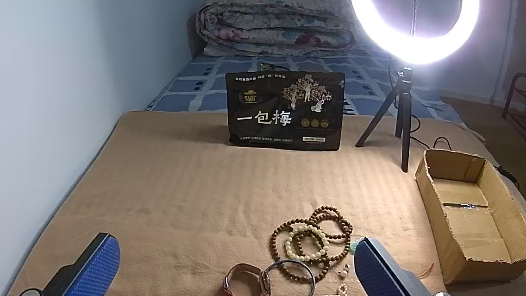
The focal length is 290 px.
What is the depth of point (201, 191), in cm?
48.9
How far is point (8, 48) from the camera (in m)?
0.322
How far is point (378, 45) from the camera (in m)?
0.446
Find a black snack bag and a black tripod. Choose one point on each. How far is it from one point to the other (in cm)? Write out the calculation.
Black snack bag: at (280, 110), depth ≈ 56.9 cm
Black tripod: at (401, 91), depth ≈ 48.7 cm
Difference across the image ≈ 24.0 cm
Depth difference = 56.9 - 48.7 = 8.2 cm
Straight-line distance = √(difference across the image² + depth difference²) = √(24.0² + 8.2²) = 25.4 cm
